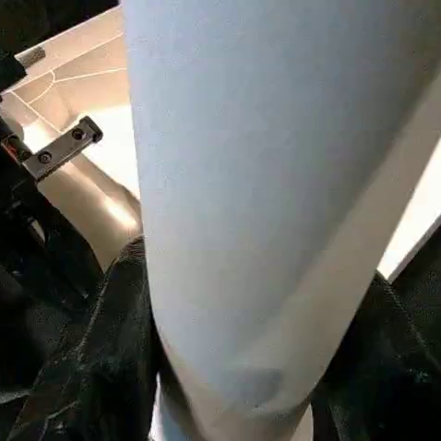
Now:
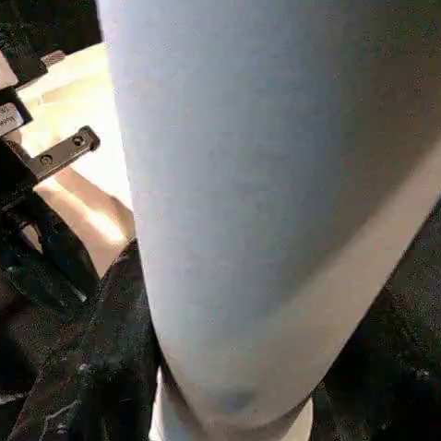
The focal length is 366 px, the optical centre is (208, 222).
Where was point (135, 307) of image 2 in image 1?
on the gripper
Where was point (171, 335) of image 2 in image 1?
on the gripper
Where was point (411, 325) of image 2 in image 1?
on the gripper
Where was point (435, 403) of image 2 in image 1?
on the gripper
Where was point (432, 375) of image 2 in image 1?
on the gripper
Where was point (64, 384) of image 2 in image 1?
on the gripper
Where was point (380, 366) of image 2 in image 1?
on the gripper
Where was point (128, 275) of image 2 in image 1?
on the gripper
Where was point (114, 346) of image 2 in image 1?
on the gripper
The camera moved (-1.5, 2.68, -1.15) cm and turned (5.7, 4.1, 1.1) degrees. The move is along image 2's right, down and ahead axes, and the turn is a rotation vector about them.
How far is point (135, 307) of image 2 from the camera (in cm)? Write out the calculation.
Same point in image 1: it moves with the camera, so can't triangulate
Depth ≈ 7.5 cm
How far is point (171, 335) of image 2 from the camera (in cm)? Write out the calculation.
Same point in image 1: it moves with the camera, so can't triangulate
Depth ≈ 7.3 cm
